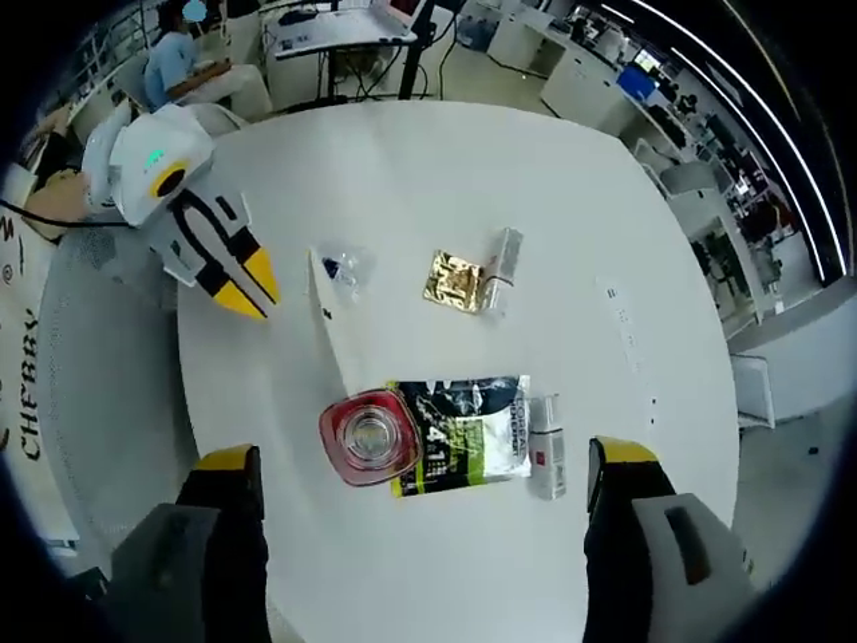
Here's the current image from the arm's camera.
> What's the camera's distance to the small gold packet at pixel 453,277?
32.6 centimetres
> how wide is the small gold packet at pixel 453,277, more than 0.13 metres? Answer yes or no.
no
